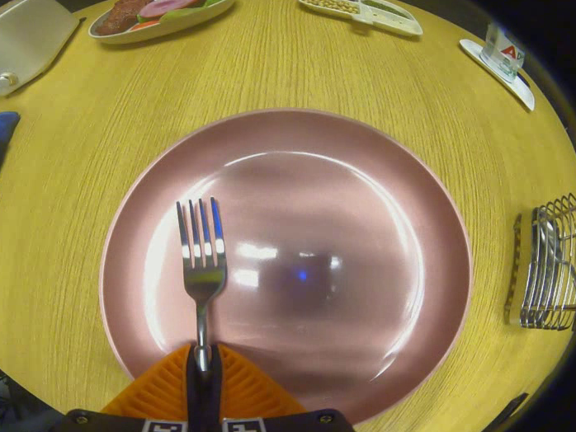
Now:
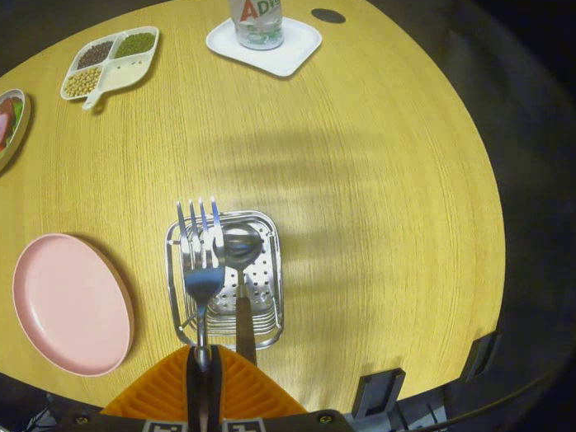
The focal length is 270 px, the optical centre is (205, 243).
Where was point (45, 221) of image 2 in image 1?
[254, 107]
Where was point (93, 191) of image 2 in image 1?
[375, 104]
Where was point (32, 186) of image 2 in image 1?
[230, 58]
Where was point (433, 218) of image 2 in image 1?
out of view
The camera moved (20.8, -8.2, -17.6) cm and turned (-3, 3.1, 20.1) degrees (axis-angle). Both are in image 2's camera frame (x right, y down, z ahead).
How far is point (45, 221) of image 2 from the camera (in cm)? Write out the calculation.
In image 1: (254, 107)
Lens distortion: too large to triangulate
Depth ~ 33.0 cm
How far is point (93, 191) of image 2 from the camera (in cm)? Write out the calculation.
In image 1: (375, 104)
Lens distortion: too large to triangulate
Depth ~ 31.5 cm
